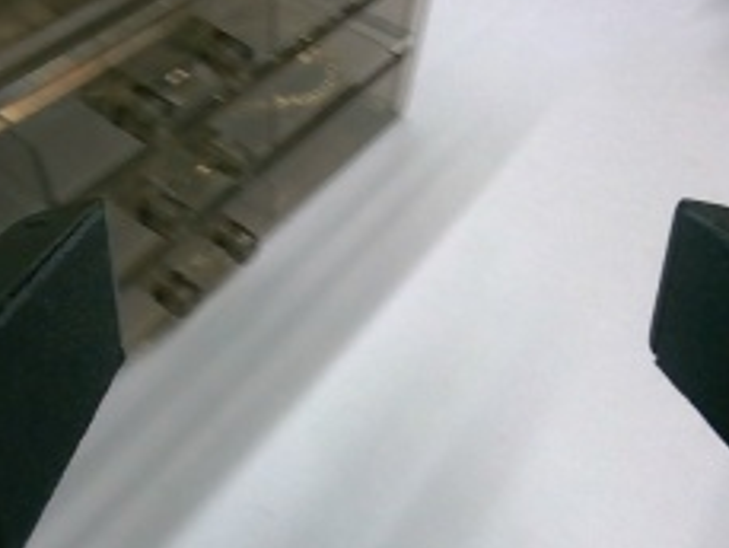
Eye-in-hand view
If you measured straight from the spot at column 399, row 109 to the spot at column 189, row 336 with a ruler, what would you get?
13 cm
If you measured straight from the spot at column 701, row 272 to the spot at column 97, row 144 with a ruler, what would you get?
12 cm
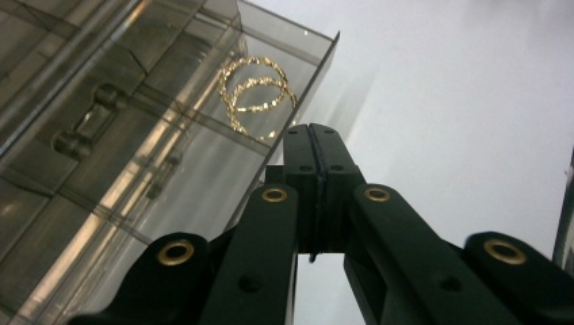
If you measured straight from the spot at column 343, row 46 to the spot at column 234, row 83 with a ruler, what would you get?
9 cm
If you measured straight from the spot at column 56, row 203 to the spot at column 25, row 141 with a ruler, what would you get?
4 cm
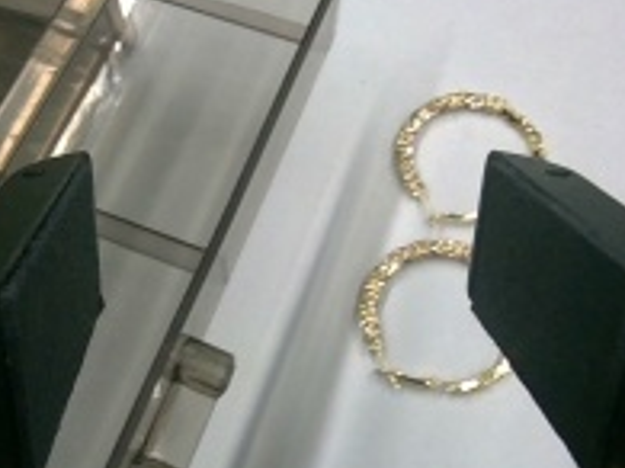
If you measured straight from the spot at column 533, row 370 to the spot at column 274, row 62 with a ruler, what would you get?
16 cm
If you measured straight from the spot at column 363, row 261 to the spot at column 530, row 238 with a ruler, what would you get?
11 cm
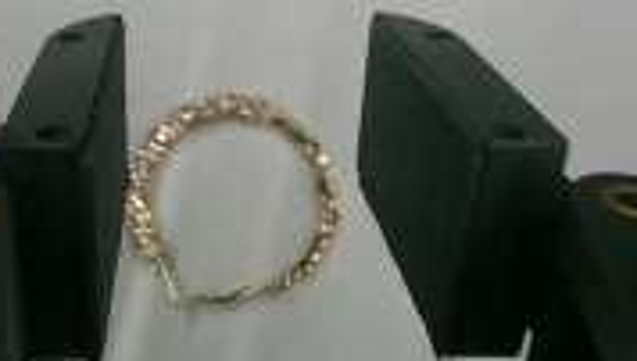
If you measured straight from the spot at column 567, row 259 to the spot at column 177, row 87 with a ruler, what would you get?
11 cm
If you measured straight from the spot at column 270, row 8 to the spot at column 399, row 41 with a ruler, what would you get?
9 cm
